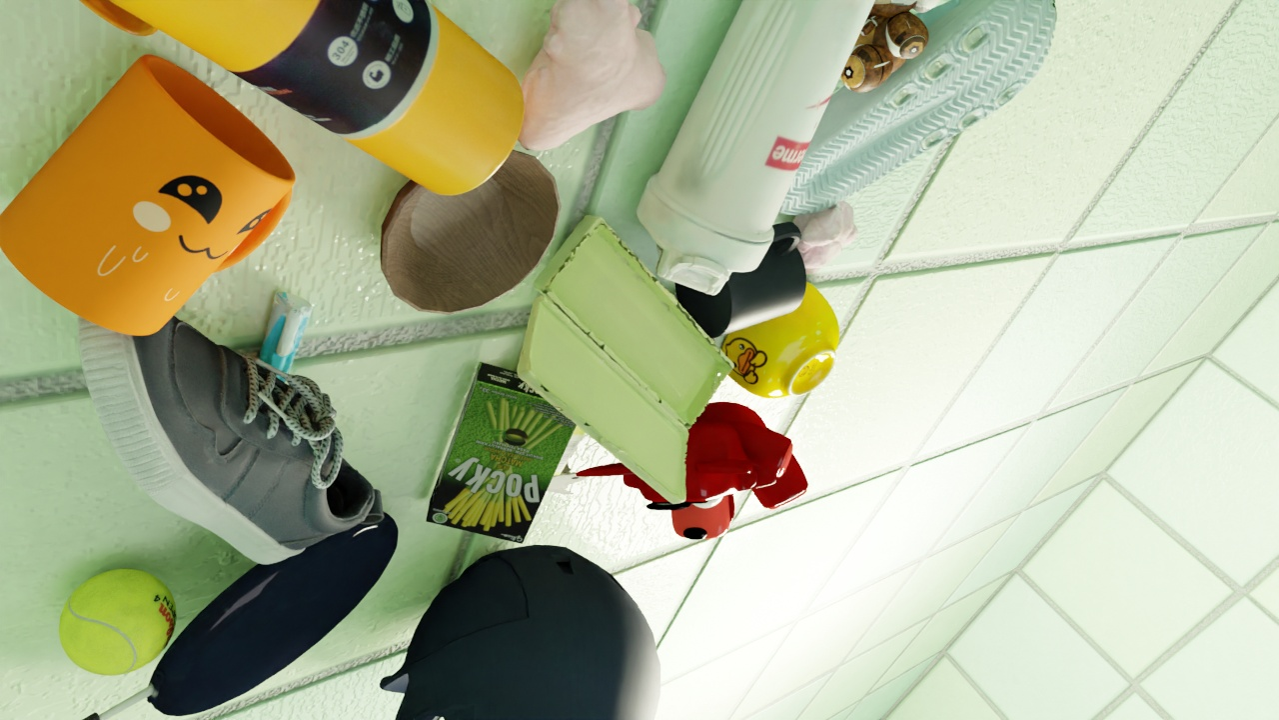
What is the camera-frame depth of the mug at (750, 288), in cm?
71.4
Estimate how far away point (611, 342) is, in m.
0.635
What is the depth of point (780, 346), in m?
0.825
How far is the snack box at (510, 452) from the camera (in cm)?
70.6
